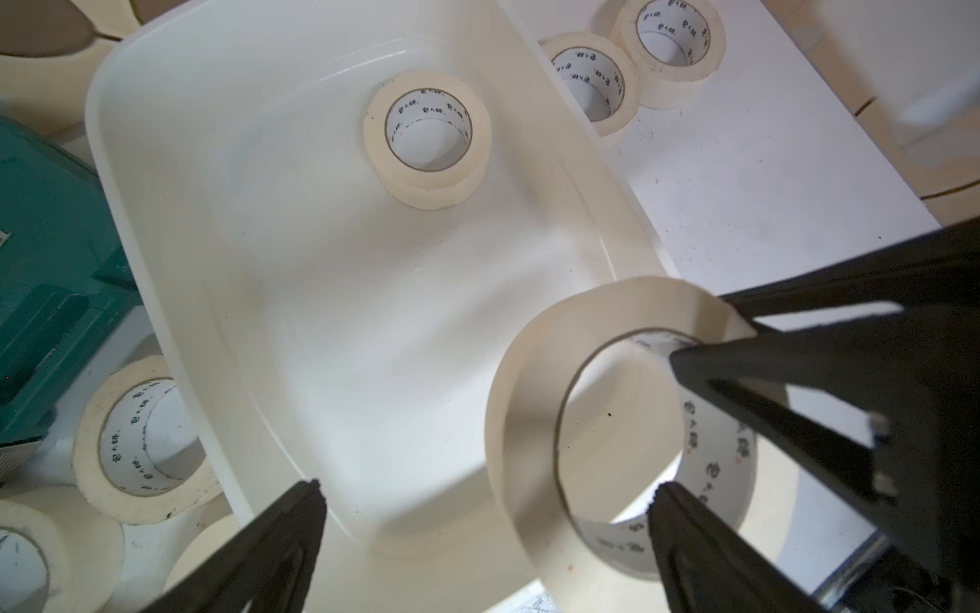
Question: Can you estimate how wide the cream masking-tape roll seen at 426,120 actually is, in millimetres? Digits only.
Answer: 114

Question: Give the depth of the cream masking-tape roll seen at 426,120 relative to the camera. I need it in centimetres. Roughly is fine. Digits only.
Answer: 36

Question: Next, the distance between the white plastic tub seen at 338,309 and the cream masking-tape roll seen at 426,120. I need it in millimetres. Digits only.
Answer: 202

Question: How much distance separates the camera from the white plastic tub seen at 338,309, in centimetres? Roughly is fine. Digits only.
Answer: 32

